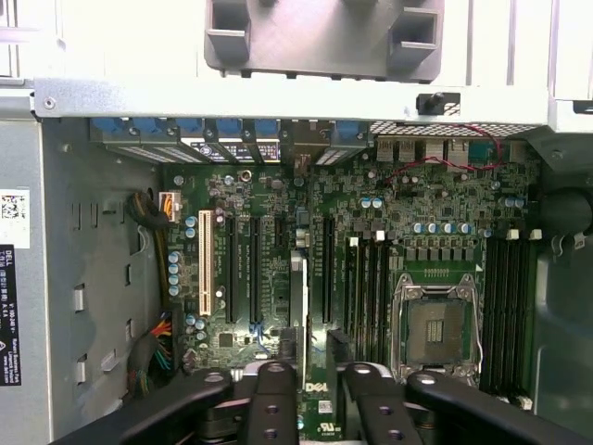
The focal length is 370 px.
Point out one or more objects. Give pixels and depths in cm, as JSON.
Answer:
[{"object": "motherboard", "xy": [278, 198], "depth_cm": 30.8}, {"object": "bare CPU socket", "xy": [435, 324], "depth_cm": 31.9}]

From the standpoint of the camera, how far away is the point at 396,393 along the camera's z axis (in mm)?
94

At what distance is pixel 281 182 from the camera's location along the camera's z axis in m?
0.306

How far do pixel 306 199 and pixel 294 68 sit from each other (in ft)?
0.380

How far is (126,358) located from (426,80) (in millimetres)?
329

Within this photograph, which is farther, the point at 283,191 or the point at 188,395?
the point at 283,191

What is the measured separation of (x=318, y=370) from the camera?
0.318 metres

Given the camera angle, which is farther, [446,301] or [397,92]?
[446,301]

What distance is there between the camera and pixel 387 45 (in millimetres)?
318

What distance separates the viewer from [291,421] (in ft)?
0.263

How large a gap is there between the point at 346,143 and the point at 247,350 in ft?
0.666

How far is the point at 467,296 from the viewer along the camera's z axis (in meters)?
0.315

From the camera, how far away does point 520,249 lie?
314mm

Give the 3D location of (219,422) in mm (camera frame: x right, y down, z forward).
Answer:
(-20, 50, 93)

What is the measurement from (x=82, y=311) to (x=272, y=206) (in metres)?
0.162

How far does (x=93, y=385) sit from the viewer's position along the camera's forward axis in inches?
7.96

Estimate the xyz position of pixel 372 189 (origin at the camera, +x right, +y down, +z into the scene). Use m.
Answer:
(0.065, -0.032, 0.310)

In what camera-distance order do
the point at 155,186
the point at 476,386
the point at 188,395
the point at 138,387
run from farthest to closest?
1. the point at 476,386
2. the point at 155,186
3. the point at 138,387
4. the point at 188,395
